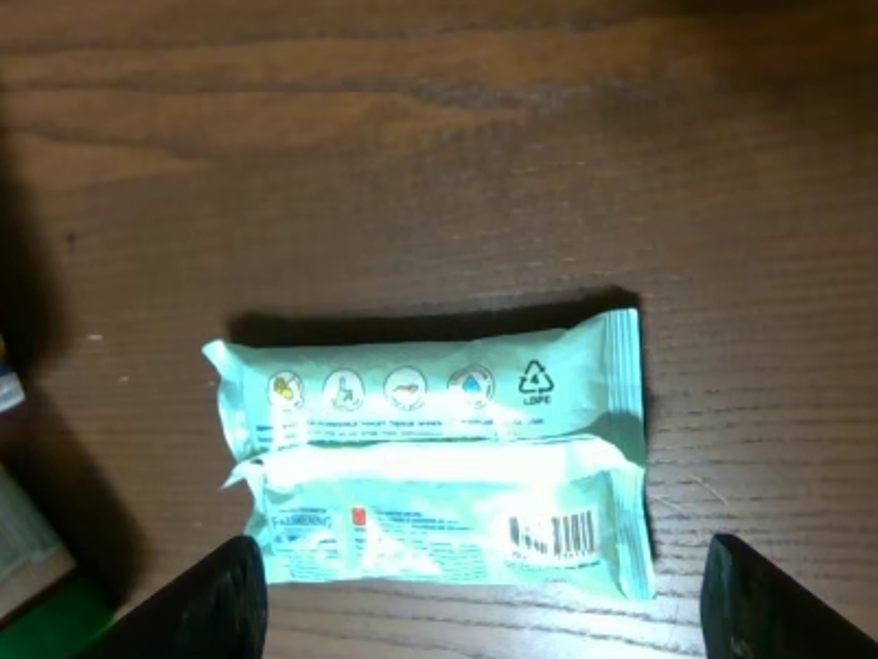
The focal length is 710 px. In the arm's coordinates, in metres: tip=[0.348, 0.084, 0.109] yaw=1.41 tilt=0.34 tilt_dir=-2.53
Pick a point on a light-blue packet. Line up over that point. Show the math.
Light-blue packet: pixel (441, 456)
Where the gripper would land: (567, 403)
Error right in the image ≈ -0.036 m
Error up in the image ≈ -0.018 m
Image right, in the arm's axes = (cos(yaw), sin(yaw)) = (cos(1.41), sin(1.41)) = (0.160, 0.987)
Image up, in the arm's axes = (-sin(yaw), cos(yaw)) = (-0.987, 0.160)
Move = error right × image right + error up × image up = -0.036 × (0.160, 0.987) + (-0.018) × (-0.987, 0.160) = (0.012, -0.038) m
Goal = tip + move = (0.348, 0.084) + (0.012, -0.038) = (0.360, 0.046) m
Distance to move = √(0.012² + (-0.038)²) = 0.040 m
Already lined up (within 0.02 m)? 0.040 ≥ 0.02, so no
